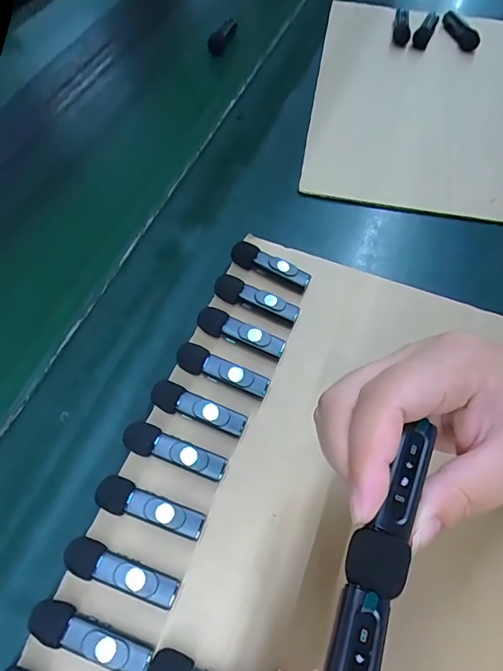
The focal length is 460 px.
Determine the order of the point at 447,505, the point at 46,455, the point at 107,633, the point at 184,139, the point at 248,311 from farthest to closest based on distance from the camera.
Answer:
the point at 184,139, the point at 248,311, the point at 46,455, the point at 107,633, the point at 447,505

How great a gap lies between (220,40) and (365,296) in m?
0.38

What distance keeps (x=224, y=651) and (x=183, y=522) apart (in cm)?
6.7

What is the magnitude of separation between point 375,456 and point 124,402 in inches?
7.44

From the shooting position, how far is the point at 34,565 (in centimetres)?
25.5

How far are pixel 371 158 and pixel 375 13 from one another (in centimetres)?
28.0

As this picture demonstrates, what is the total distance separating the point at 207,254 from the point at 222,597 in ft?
0.78

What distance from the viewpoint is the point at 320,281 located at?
357mm

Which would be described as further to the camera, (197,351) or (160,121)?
(160,121)

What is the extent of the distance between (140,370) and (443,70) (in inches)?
20.85

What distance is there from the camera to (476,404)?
17.5 centimetres

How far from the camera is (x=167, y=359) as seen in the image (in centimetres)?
31.0

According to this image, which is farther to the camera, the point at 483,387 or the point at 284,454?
the point at 284,454

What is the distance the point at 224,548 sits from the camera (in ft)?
0.86

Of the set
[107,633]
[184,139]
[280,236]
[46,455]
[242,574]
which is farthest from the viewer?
[184,139]

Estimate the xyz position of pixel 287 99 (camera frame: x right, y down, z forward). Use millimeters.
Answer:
(37, -247, 477)

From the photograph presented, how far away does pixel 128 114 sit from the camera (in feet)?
1.74

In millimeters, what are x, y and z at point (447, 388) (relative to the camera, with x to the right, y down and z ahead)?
(72, 19, 166)

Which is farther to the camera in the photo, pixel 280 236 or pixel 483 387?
pixel 280 236

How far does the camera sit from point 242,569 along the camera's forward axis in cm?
25.7

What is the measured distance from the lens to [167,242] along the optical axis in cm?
37.8

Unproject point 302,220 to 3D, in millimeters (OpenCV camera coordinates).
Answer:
(44, -100, 394)

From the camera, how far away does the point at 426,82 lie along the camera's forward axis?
587 mm
